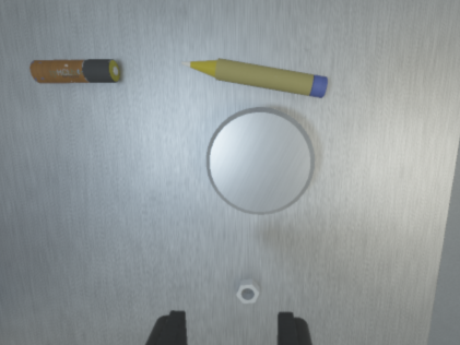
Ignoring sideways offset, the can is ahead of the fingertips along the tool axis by 103 mm.
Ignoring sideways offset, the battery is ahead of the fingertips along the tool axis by 127 mm.
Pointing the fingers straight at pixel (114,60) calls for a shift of 106 mm left and 138 mm up.
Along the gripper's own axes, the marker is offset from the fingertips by 15 mm right, 124 mm up and 123 mm forward.
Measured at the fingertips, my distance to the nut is 148 mm.
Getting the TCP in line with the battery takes 133 mm left and 128 mm up.
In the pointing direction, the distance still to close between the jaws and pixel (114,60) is 136 mm.
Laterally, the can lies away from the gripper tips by 14 mm right.
